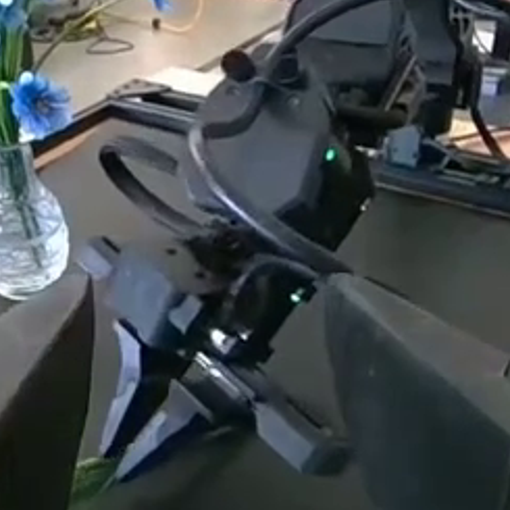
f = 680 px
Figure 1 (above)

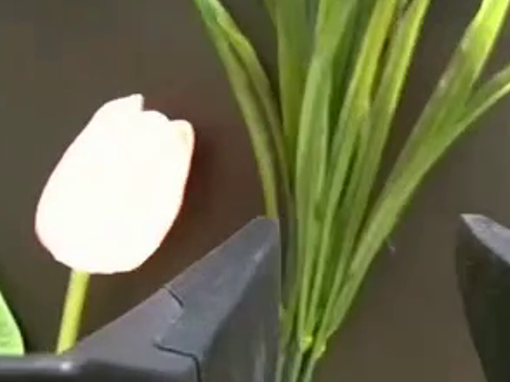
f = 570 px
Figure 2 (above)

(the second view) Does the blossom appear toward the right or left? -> left
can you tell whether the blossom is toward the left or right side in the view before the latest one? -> left
